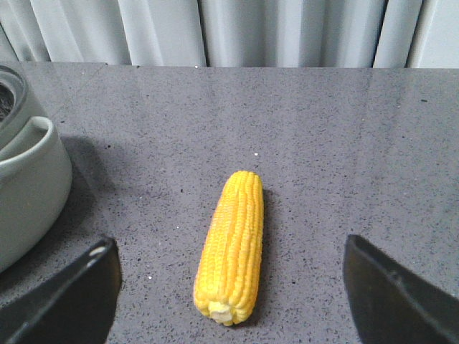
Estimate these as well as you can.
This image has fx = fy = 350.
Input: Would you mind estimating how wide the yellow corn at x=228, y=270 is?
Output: 49 millimeters
